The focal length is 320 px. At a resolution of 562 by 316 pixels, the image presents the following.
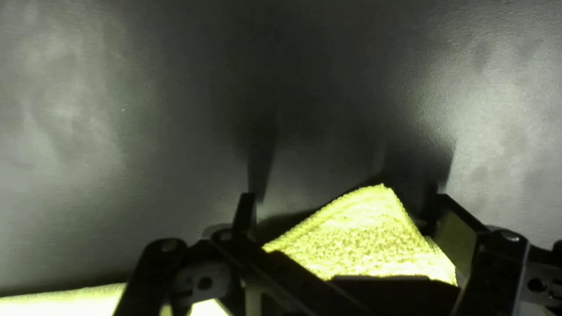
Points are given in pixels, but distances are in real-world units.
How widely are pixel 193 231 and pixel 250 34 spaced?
112 millimetres

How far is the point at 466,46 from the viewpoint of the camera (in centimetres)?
13.8

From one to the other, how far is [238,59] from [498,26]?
4.37 inches

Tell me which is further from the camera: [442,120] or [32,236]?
[32,236]

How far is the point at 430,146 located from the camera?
0.156 m

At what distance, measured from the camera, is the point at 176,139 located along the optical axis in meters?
0.163

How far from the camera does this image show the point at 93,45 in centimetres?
14.8

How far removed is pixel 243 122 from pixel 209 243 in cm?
6.5

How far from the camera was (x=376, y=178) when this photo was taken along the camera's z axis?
0.164 metres

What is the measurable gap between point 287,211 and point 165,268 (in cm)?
8.7

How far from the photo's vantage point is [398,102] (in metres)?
0.149

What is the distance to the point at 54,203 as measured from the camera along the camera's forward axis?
18.3 cm

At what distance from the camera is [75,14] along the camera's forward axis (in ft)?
0.471

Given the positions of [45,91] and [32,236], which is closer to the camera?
[45,91]

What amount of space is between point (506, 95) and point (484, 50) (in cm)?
2.4

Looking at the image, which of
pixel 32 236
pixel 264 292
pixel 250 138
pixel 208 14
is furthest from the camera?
pixel 32 236

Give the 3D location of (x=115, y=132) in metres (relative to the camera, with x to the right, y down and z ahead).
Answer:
(-0.085, -0.014, 0.164)

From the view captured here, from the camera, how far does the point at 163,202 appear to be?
178 millimetres

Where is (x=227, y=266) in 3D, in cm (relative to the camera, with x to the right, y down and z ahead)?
(-1.8, 3.5, 10.6)

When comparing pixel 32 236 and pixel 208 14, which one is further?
pixel 32 236

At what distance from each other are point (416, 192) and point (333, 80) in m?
0.072

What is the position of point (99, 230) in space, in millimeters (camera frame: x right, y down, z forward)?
(-107, 41, 188)

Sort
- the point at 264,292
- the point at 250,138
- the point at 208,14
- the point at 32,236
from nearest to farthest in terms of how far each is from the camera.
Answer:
the point at 264,292
the point at 208,14
the point at 250,138
the point at 32,236
